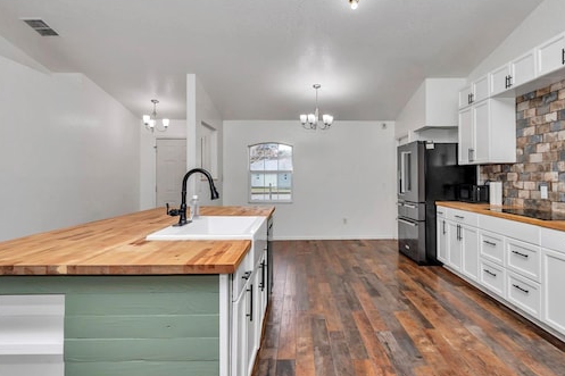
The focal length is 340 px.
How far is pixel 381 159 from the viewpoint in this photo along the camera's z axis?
674cm

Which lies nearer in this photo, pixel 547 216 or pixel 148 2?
pixel 547 216

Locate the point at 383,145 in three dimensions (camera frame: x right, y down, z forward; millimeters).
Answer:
(2039, -849, 6734)

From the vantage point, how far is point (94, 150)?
18.8 ft

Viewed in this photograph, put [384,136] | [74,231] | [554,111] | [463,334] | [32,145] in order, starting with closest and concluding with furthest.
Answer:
[74,231]
[463,334]
[554,111]
[32,145]
[384,136]

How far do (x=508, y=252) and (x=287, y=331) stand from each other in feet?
6.75

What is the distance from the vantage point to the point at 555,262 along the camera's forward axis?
7.97ft

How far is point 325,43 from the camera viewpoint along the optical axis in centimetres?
401

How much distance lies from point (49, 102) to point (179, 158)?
2714 millimetres

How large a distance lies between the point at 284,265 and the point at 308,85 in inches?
107

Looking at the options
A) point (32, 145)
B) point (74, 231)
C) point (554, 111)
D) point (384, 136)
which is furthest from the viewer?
point (384, 136)

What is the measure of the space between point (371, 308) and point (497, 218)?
1.46 meters

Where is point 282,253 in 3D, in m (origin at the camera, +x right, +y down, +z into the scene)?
(0.02, 1.04, 5.58)

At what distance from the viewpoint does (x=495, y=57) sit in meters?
3.97

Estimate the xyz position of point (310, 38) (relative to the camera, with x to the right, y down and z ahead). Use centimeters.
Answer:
(34, -175, 391)

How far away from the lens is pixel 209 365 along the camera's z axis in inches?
55.6

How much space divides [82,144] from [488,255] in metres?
5.62

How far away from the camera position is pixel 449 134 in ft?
17.0

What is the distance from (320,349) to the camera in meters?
2.47

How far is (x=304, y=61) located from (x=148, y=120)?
2633 millimetres

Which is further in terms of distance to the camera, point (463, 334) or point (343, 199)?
point (343, 199)

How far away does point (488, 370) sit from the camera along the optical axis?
2.11 m

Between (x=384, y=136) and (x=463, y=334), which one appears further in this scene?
(x=384, y=136)
